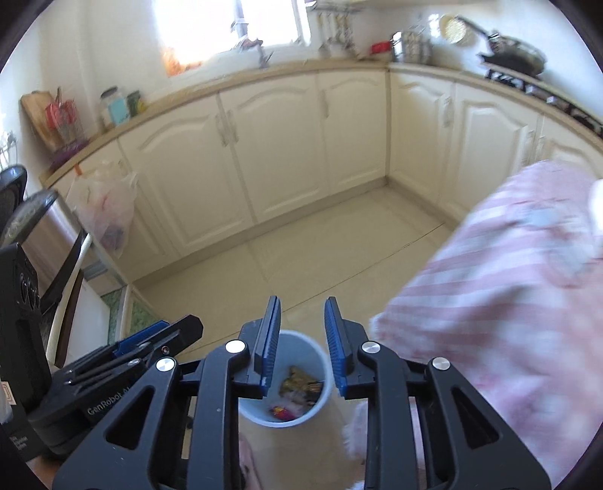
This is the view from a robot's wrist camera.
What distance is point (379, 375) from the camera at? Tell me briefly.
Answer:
Close to 6.1cm.
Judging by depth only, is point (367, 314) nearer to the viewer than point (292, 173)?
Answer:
yes
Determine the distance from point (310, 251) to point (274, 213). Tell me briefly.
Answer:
Somewhere around 27.4cm.
